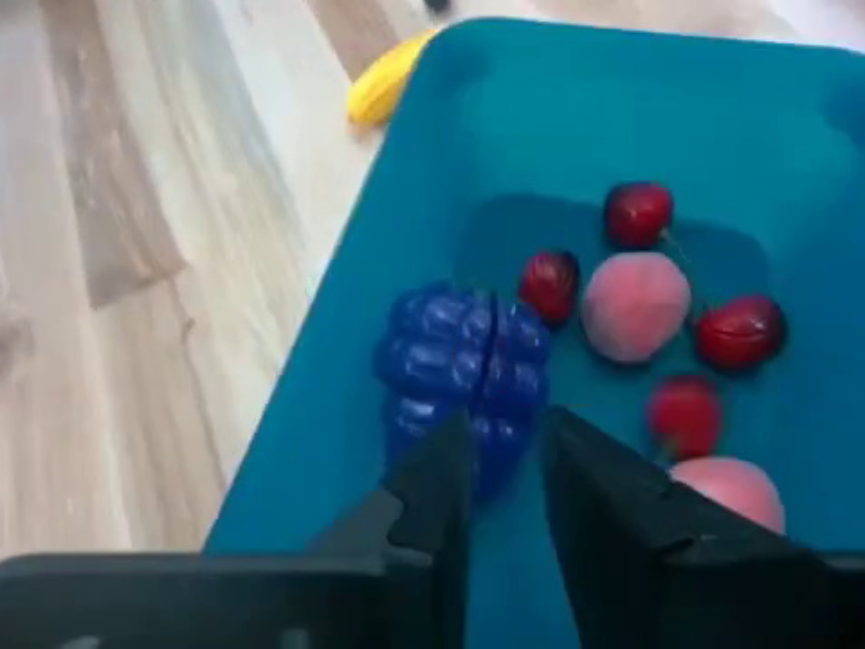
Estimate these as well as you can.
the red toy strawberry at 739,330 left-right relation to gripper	Right.
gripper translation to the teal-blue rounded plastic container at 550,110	Right 2 cm / up 5 cm / forward 10 cm.
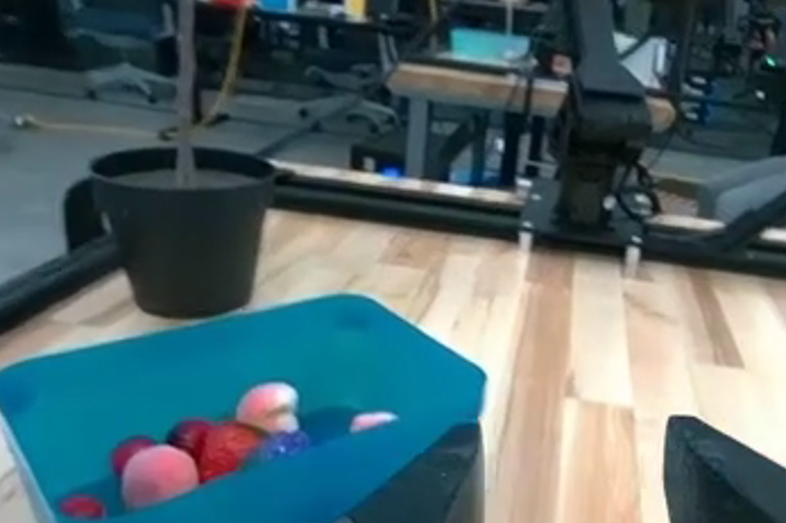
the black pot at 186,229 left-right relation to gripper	Left.
